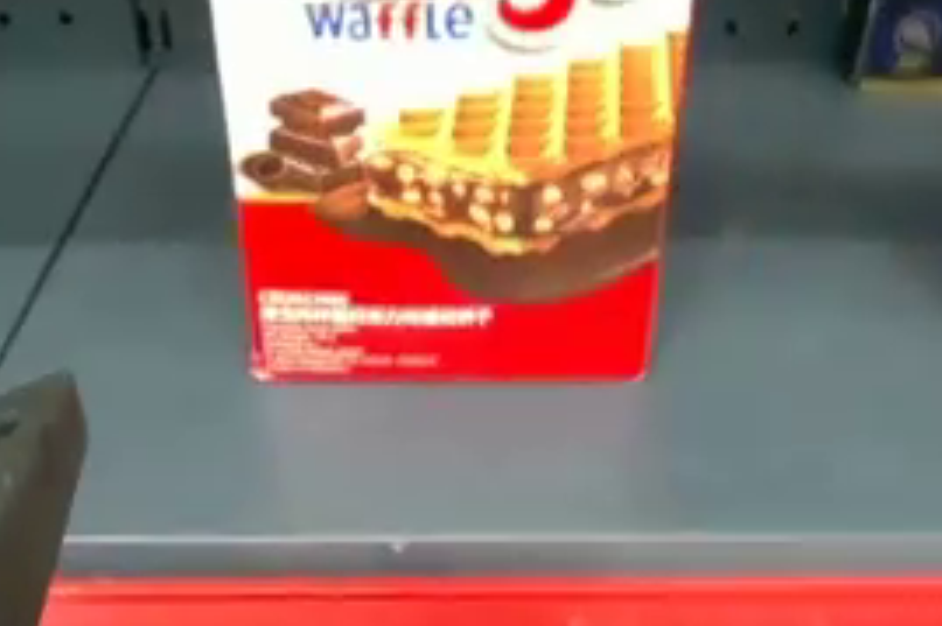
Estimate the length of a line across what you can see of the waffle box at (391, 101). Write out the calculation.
Real span ≈ 10.7 cm
Edge pixels: (222, 101), (681, 101)
Span in the image = 681 - 222 = 459 px
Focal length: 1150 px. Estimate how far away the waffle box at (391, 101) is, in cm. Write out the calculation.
Distance = focal length × real span / span in the image = 1150 × 10.7 / 459 = 26.8 cm
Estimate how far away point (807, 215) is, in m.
0.384
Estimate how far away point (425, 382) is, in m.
0.310
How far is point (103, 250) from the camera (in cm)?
35.8
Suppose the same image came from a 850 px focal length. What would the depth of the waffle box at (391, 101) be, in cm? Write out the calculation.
Distance = focal length × real span / span in the image = 850 × 10.7 / 459 = 19.8 cm
